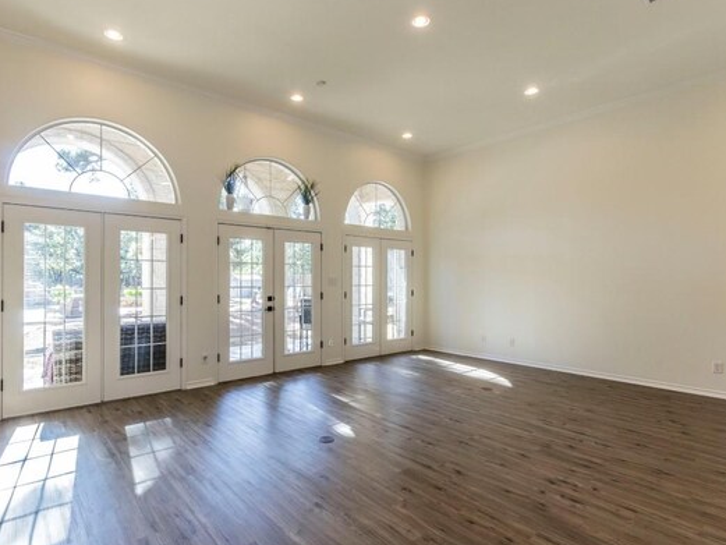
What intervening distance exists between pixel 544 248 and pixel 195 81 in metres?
5.30

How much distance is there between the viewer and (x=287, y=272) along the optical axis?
5.90 m

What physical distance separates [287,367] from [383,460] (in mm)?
3081

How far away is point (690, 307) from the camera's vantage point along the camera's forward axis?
4990 mm

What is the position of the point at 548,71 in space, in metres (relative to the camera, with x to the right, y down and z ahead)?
(2.06, -2.24, 4.69)

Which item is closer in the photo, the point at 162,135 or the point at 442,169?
the point at 162,135

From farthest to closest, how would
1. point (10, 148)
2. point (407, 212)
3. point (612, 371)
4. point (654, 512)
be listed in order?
point (407, 212)
point (612, 371)
point (10, 148)
point (654, 512)

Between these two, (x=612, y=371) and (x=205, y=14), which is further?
(x=612, y=371)

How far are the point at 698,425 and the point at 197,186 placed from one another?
5819 mm

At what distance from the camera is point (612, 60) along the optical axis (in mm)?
4486

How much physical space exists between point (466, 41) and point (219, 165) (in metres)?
3.21

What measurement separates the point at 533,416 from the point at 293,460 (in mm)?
2430

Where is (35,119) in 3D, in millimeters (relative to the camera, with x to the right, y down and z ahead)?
(-3264, -1525, 3940)

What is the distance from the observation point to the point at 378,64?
4469 millimetres

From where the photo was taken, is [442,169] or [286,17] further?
[442,169]

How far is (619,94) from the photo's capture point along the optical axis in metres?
5.32

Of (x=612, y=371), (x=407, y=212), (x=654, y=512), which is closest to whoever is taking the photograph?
(x=654, y=512)

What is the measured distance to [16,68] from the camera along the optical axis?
383cm

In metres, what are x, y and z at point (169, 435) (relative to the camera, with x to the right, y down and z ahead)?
(-1.67, 1.40, 3.42)

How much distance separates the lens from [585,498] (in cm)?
257

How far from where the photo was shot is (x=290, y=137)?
233 inches

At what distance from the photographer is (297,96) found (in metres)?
5.24

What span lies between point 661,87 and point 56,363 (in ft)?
24.6
